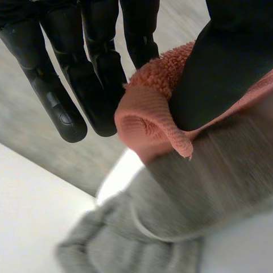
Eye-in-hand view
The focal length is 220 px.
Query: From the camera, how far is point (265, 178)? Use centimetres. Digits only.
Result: 22.3
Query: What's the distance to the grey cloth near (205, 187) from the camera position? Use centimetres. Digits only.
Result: 25.5
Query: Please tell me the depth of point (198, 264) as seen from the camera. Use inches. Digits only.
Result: 9.2
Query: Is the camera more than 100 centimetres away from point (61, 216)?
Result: No.
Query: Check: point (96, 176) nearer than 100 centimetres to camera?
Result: Yes.
